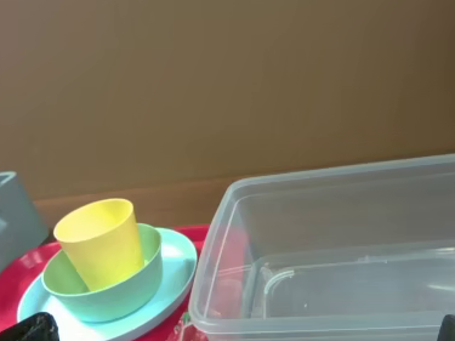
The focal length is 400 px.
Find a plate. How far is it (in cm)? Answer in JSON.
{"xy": [98, 336], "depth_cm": 34.9}
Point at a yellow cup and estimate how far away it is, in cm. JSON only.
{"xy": [101, 267], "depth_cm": 35.8}
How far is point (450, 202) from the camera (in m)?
0.348
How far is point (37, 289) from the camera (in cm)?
40.9
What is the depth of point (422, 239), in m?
0.372
